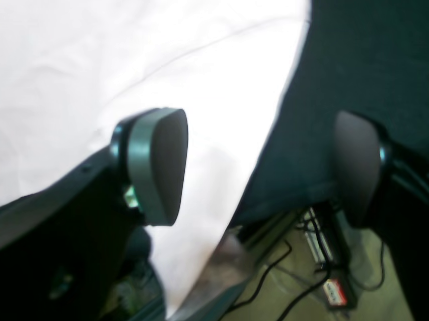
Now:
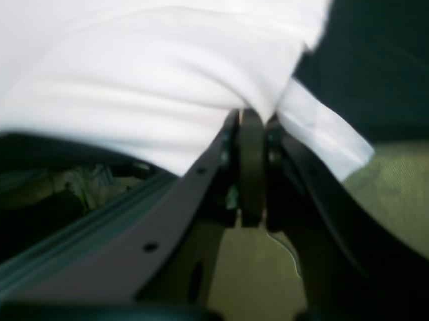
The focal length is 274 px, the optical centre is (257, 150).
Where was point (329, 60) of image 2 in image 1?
[339, 80]
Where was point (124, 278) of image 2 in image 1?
on the gripper
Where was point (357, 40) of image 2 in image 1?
[364, 51]
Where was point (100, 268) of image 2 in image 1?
on the gripper
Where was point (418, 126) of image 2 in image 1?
out of view
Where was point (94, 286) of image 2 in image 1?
on the gripper
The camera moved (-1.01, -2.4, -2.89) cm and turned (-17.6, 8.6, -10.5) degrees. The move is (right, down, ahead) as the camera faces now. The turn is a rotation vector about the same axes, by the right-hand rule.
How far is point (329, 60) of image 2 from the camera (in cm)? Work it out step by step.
Same point in image 1: (339, 80)
Lens distortion: small
Without the rotation = (339, 80) rotated by (17.6, -8.6, 10.5) degrees = (324, 0)
Shift in y = 0 − 60 = -60 px
Pixels from centre = 0 − 150 = -150 px
Depth = (focal length × move down − pixels from centre × move ahead) / shift = (274 × (-2.4) − (-150) × (-2.89)) / (-60) = (-657.6 − 433.5) / (-60) = -1091.1 / (-60) = 18.2 cm
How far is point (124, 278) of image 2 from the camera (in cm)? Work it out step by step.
Same point in image 1: it moves with the camera, so can't triangulate
Estimated depth ≈ 5.0 cm
